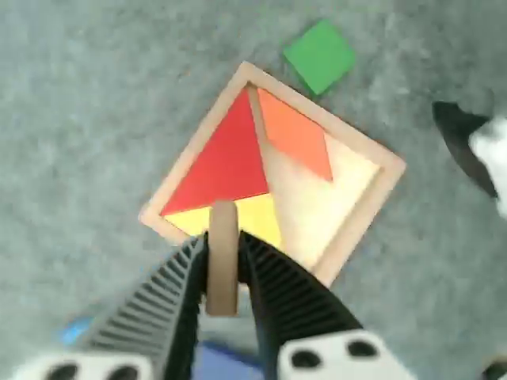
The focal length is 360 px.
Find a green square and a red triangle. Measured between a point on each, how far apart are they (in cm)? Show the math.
Green square: pixel (321, 55), depth ≈ 23.0 cm
Red triangle: pixel (226, 163), depth ≈ 23.0 cm
Gap in the image plane ≈ 9.2 cm
Depth gap = 23.0 - 23.0 = 0.0 cm
Distance = √(gap in the image plane² + depth gap²) = √(9.2² + 0.0²) = 9.2 cm
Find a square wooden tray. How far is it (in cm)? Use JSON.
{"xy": [369, 218], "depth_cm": 22.2}
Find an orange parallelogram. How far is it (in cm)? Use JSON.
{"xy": [295, 132], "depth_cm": 22.9}
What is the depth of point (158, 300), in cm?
9.3
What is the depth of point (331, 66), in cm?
22.9
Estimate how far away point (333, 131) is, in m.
0.228
